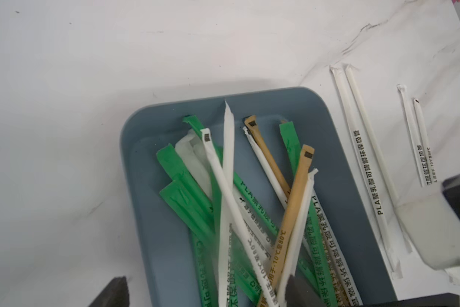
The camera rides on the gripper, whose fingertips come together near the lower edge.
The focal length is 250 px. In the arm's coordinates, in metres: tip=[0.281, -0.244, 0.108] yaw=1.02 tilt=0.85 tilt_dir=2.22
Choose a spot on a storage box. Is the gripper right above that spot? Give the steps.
Storage box: at (164, 273)
Spot straight below the gripper: (159, 267)
Gap right in the image: about 0.003 m
Gap up in the image: about -0.004 m
Image right, in the arm's axes = (cos(yaw), sin(yaw)) = (cos(1.02), sin(1.02)) = (0.523, 0.852)
Image up, in the arm's axes = (-sin(yaw), cos(yaw)) = (-0.852, 0.523)
Move = gap right * image right + gap up * image up = 0.003 * (0.523, 0.852) + (-0.004) * (-0.852, 0.523) = (0.005, 0.000) m
New position = tip + move = (0.281, -0.244) + (0.005, 0.000) = (0.286, -0.244) m
Length of the move = sqrt(0.005^2 + 0.000^2) = 0.005 m
Lined up (within 0.02 m)? 0.005 < 0.02, so yes
